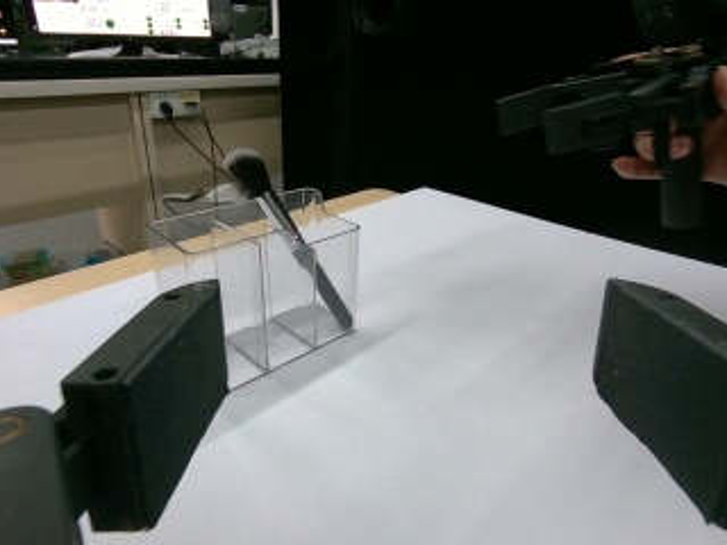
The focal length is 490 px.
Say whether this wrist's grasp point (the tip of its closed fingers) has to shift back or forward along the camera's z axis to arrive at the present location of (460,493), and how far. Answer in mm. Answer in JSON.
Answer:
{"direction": "forward", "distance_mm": 140}

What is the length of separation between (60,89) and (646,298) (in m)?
1.41

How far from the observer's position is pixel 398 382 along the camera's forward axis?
1.092ft

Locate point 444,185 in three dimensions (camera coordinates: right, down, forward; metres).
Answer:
(0.196, -0.212, 1.192)

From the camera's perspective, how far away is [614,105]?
0.888ft

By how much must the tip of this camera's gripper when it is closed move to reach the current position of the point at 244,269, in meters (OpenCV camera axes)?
(-0.080, -0.009, 0.173)

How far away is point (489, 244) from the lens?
1.841 ft

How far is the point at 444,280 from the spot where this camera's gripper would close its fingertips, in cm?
36.6

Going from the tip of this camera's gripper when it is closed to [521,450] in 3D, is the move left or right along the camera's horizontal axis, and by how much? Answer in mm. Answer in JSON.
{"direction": "right", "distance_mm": 79}

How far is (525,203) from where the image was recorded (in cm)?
106.7

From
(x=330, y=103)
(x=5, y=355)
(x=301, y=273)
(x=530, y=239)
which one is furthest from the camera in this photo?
(x=330, y=103)

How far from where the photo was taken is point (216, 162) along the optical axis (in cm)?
156.4

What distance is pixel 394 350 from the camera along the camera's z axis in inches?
14.38

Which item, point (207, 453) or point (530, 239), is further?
point (530, 239)

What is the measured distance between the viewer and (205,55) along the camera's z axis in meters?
1.61

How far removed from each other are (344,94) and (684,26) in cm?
103.2

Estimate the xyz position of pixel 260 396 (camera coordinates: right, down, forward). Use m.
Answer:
(-0.066, 0.079, 0.316)

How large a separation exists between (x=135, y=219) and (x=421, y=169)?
37.73 inches

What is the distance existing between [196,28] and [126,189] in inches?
22.41

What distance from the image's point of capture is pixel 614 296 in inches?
3.70

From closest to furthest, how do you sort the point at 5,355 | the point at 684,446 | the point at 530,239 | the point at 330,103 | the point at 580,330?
the point at 684,446 < the point at 5,355 < the point at 580,330 < the point at 530,239 < the point at 330,103

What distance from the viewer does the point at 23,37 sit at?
136.3cm

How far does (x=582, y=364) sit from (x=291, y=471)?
0.22m

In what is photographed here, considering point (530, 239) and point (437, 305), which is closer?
point (437, 305)

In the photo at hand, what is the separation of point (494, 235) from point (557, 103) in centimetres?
27.4

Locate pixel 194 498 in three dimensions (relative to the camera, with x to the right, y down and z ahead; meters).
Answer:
(-0.084, 0.113, 0.246)
